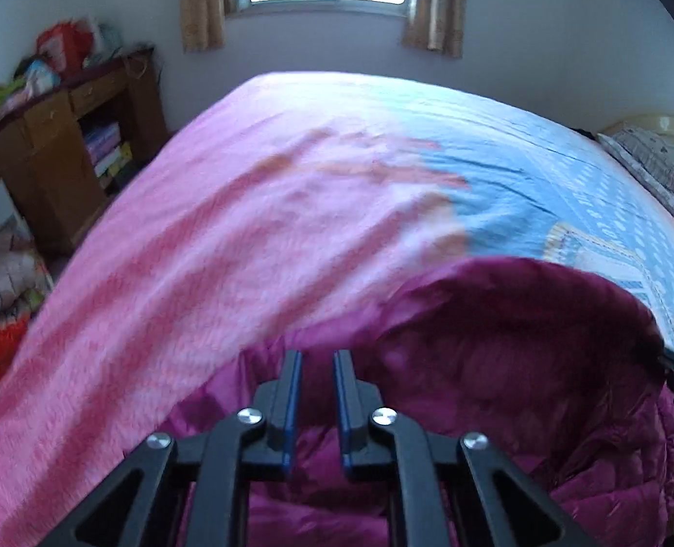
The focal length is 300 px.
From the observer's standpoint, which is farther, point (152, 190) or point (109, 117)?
point (109, 117)

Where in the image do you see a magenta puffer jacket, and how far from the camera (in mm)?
(495, 342), 151 mm

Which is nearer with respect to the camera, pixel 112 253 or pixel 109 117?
pixel 112 253

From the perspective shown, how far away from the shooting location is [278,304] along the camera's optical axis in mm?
178

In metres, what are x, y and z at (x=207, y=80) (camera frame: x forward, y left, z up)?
(1.309, 0.705, 1.105)

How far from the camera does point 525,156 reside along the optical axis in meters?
0.438

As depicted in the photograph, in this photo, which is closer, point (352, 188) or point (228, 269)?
point (228, 269)

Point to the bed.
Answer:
[228, 244]

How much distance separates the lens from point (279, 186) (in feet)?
0.875

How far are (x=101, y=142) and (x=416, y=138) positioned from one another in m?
1.404

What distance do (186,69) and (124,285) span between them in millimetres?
1720

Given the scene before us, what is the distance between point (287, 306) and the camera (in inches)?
7.04

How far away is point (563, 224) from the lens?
289 mm

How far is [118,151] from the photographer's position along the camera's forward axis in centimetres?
113.0

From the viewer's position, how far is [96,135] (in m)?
0.953

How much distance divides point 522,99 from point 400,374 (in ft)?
6.758

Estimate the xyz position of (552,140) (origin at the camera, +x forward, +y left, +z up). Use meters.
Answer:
(0.597, -0.599, 0.370)

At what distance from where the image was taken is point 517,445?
12.8 cm

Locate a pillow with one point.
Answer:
[655, 168]

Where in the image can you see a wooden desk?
(47, 148)

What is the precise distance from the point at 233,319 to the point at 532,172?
47.9cm
